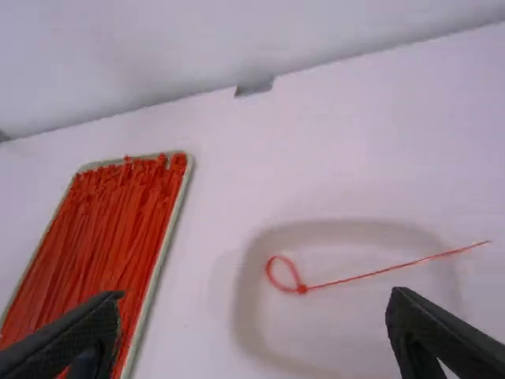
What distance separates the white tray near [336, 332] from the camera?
270 millimetres
